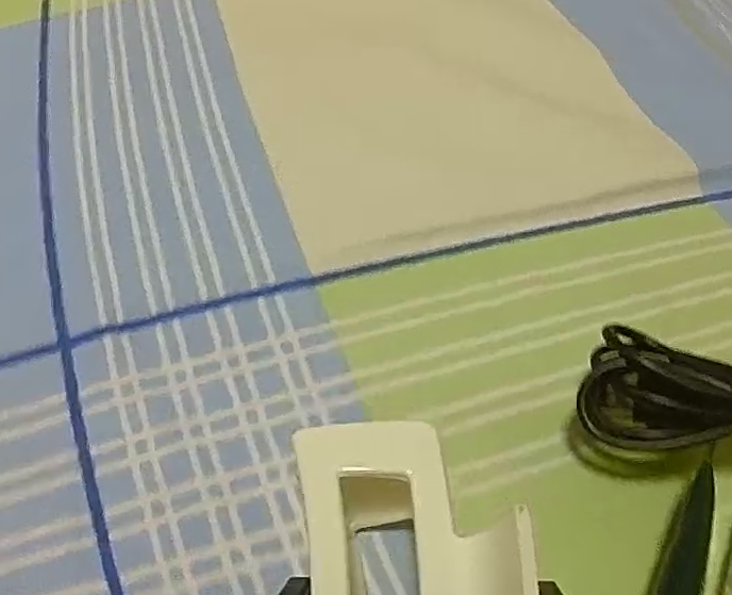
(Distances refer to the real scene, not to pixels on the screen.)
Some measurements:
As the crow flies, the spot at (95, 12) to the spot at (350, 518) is 24.9 cm.
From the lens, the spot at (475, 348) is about 21.6 cm away.
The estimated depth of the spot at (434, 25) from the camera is 31.4 cm.
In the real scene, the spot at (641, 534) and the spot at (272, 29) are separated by 23.0 cm, point to point.
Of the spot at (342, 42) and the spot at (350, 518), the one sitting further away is the spot at (342, 42).
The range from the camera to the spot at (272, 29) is 30.3 cm.
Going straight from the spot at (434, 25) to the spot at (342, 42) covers 4.1 cm.
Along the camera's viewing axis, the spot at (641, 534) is 18.2 cm out.
